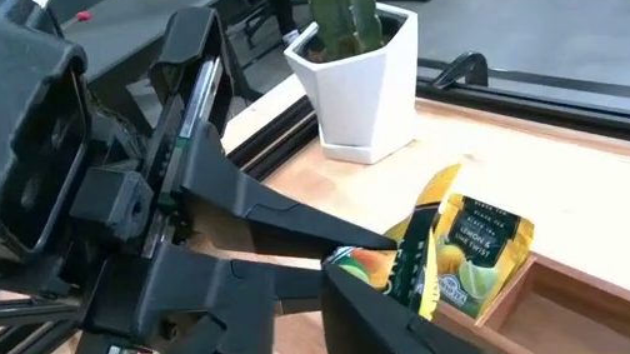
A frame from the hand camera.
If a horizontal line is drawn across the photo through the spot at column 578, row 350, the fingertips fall above it.
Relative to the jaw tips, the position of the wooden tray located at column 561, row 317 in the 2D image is lower.
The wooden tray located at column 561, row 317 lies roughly 28.1 cm from the fingertips.
